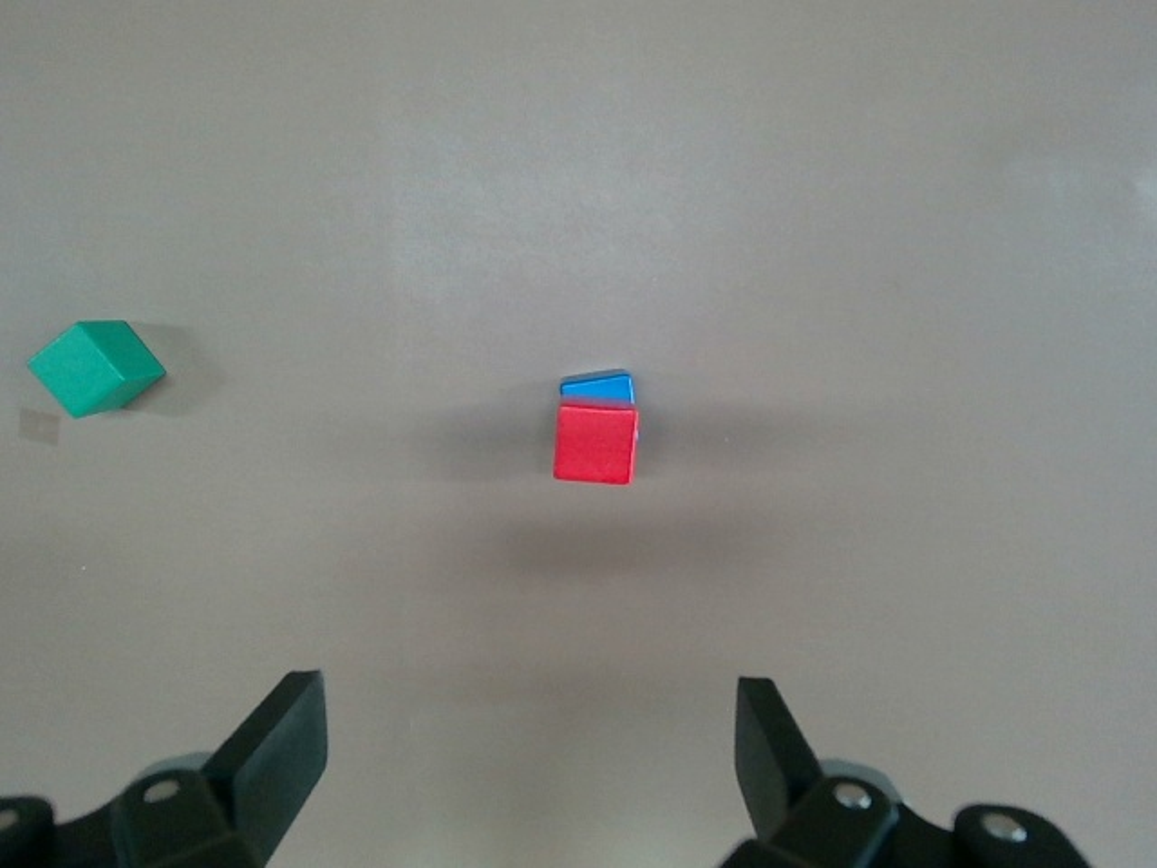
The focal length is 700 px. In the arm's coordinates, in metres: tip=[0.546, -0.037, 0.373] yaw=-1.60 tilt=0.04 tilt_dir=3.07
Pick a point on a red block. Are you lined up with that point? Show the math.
Red block: pixel (597, 433)
Going straight down, the gripper lands at: (562, 462)
Gap right in the picture ≈ 0.022 m
Gap up in the picture ≈ 0.018 m
Picture right, in the arm's axes = (cos(yaw), sin(yaw)) = (cos(-1.60), sin(-1.60)) = (-0.029, -1.000)
Picture up, in the arm's axes = (-sin(yaw), cos(yaw)) = (1.000, -0.029)
Move = gap right × picture right + gap up × picture up = 0.022 × (-0.029, -1.000) + 0.018 × (1.000, -0.029) = (0.017, -0.023) m
New position = tip + move = (0.546, -0.037) + (0.017, -0.023) = (0.563, -0.060) m
Length of the move = √(0.017² + (-0.023)²) = 0.029 m
Lined up (within 0.02 m)? 0.029 ≥ 0.02, so no
